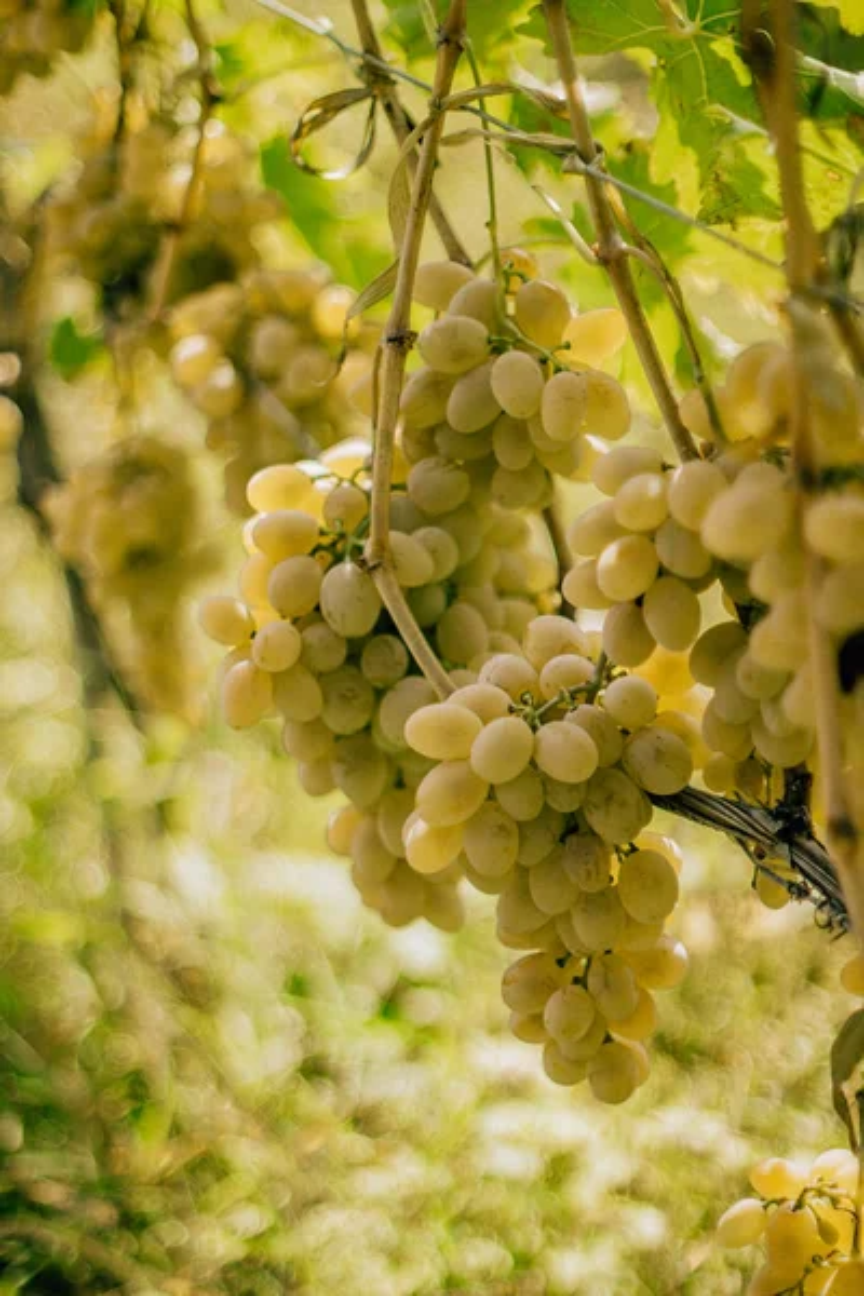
Operator: Quick check: width of the bunch of green grapes near (357, 649)?
(A) 4 in
(B) 6 in
(C) 2 in
(D) 3 in
Robot: (A)
Operator: ok so the pale yellow grape near (746, 521) and the bunch of green grapes near (357, 649), which one is further away from the camera in this shot
(A) the bunch of green grapes
(B) the pale yellow grape
Robot: (A)
Operator: I need the length of the bunch of green grapes near (357, 649).
(A) 7 in
(B) 11 in
Robot: (A)
Operator: Next, the distance between the bunch of green grapes near (357, 649) and the pale yellow grape near (746, 521).
(A) 1 in
(B) 3 in
(C) 9 in
(D) 5 in
Robot: (C)
Operator: Check whether the pale yellow grape near (746, 521) measures more than 0.31 in from side to side.
(A) Yes
(B) No
Robot: (A)
